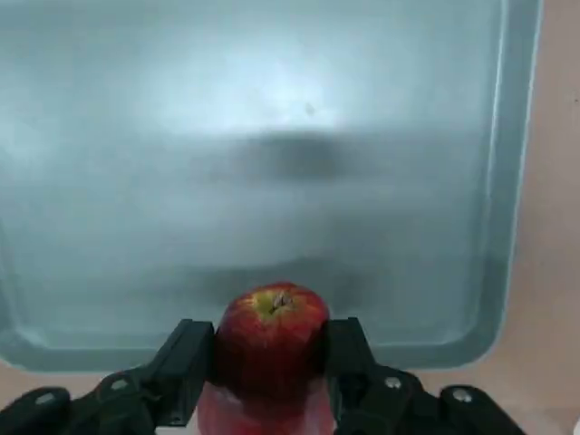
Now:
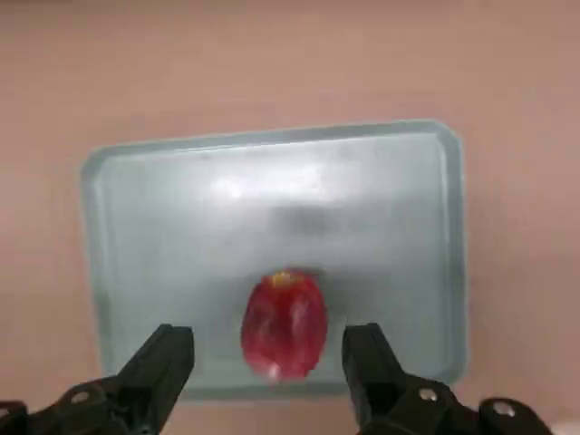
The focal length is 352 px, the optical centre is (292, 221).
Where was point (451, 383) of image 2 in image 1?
[469, 360]
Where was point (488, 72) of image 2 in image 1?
out of view
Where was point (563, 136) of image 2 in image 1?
out of view
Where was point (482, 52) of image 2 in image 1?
out of view
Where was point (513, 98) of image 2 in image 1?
out of view
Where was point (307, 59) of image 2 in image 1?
out of view
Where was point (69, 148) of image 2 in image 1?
out of view
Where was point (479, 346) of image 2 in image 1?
[515, 314]
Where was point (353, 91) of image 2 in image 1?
out of view
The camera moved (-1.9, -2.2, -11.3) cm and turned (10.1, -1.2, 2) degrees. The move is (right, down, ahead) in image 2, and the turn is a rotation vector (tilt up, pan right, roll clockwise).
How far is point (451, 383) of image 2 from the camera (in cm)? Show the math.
Match in image 1: (469, 360)
Lens distortion: small
Without the rotation = (469, 360) rotated by (-10.1, 1.2, -2) degrees = (502, 433)
Parallax in x = 502 - 451 = 51 px
Pixels from centre = 502 - 292 = 210 px
Depth = (focal length * move right - pixels from centre * move ahead) / parallax = (352 * (-1.9) - 210 * (-11.3)) / 51 = (-668.8 - (-2373)) / 51 = 1704.2 / 51 = 33.4 cm
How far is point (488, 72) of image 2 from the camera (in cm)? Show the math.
Match in image 1: out of view, so can't triangulate
Estimated depth: about 31.0 cm
